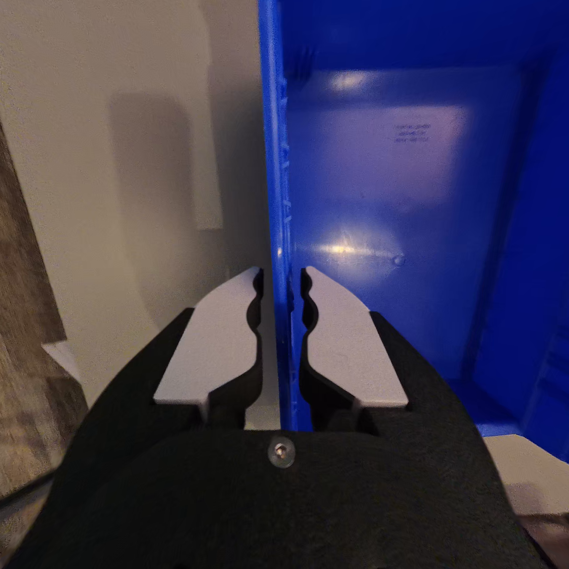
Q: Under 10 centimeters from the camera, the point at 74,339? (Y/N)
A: N
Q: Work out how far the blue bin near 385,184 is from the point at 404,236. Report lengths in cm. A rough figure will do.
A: 4 centimeters
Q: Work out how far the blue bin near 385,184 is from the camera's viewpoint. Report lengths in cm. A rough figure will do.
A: 18 centimeters
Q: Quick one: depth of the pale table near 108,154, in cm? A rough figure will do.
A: 16 centimeters
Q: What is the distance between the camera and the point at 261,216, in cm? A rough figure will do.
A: 18 centimeters
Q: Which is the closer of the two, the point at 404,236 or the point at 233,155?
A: The point at 233,155
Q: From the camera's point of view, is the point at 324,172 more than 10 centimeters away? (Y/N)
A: Y
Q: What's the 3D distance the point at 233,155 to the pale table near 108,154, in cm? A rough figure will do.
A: 9 centimeters
